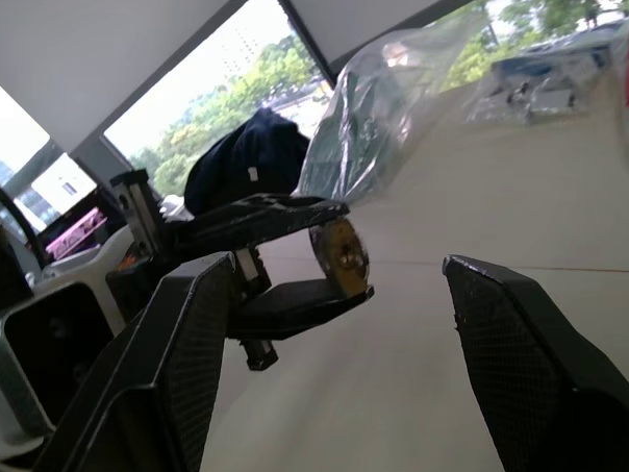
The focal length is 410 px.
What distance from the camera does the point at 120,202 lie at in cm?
15.5

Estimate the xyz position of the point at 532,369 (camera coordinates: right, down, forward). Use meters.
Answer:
(0.035, 0.021, 0.066)

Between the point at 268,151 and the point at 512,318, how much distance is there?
89.8 cm

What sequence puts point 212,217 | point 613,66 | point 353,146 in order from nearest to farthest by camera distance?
1. point 212,217
2. point 613,66
3. point 353,146

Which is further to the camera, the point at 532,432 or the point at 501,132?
the point at 501,132

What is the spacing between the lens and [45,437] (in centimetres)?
12.0

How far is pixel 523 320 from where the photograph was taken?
0.069 meters

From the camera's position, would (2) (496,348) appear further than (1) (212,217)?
No

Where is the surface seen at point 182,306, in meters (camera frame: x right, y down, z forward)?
(-0.023, 0.012, 0.070)

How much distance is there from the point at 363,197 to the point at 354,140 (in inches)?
3.04

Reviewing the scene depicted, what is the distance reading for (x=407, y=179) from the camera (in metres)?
0.501

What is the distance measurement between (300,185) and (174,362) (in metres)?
0.566

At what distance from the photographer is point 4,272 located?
131mm

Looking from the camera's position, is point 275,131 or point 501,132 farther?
point 275,131

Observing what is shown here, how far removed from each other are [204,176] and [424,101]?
0.594 m

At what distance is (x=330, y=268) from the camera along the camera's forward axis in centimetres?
13.3

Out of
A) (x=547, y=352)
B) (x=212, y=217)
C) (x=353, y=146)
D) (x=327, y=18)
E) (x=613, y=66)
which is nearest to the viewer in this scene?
(x=547, y=352)

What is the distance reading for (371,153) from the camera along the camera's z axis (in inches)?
21.57

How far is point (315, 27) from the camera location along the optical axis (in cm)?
84.2

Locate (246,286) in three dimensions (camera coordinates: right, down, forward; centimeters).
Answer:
(-2.8, 2.0, 17.0)

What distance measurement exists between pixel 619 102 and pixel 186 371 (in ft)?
1.394

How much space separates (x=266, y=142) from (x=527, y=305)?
911mm

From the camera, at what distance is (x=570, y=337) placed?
65 mm
